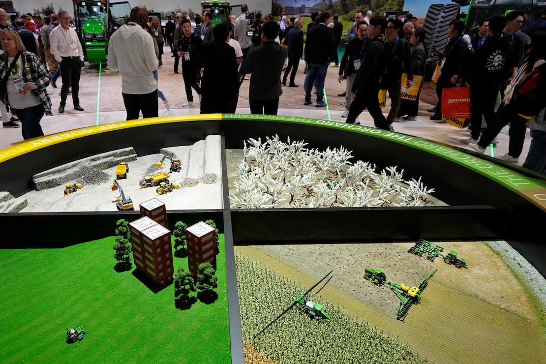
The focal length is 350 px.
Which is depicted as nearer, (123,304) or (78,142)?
(123,304)

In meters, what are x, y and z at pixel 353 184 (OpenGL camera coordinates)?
(0.74, -0.02, -3.40)

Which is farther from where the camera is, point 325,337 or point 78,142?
point 78,142

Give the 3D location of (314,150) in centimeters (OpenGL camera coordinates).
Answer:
(42, 35, -387)

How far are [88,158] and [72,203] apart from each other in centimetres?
75

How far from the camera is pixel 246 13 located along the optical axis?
9973 millimetres

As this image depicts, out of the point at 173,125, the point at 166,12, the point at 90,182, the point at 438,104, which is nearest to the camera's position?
the point at 90,182

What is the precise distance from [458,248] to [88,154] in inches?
133

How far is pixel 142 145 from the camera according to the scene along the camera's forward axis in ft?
12.4

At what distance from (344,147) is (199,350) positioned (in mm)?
2906

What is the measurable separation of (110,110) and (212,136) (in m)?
3.45

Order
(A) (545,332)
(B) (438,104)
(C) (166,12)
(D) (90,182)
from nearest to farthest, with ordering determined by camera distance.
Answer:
(A) (545,332), (D) (90,182), (B) (438,104), (C) (166,12)

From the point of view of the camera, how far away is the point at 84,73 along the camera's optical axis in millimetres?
9852

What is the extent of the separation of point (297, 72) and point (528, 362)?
9.92 metres

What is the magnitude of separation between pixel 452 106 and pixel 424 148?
2.37 meters

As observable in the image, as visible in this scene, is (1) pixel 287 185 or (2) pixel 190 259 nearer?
(2) pixel 190 259

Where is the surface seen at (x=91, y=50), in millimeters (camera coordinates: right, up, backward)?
(-5619, 4062, -9898)

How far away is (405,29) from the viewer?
6.51m

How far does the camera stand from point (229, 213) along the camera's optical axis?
226 cm

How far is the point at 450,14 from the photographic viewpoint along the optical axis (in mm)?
8512

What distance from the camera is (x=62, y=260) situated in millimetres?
1947

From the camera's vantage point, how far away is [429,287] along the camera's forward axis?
2.26 meters

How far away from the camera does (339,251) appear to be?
2.52m
